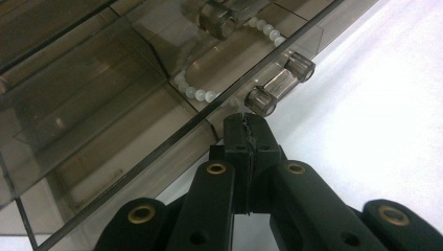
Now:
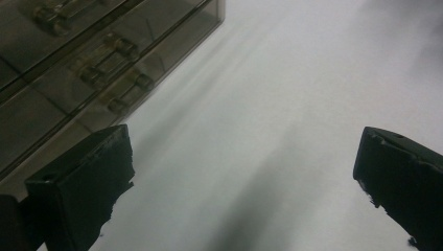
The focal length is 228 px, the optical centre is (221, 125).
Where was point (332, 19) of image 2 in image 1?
out of view
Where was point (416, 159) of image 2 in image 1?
on the gripper
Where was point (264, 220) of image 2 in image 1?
out of view
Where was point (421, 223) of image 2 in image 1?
on the gripper
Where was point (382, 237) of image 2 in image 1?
out of view
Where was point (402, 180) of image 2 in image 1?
on the gripper
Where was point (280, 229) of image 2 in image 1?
out of view
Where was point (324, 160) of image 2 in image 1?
out of view
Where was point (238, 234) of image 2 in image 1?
out of view
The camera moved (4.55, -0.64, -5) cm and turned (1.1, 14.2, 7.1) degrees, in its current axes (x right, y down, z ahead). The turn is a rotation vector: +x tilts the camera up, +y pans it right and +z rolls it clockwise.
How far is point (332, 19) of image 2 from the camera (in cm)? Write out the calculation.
Same point in image 1: out of view, so can't triangulate
Depth ~ 22.2 cm
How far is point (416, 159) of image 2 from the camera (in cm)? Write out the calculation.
Same point in image 1: it moves with the camera, so can't triangulate
Depth ~ 6.3 cm
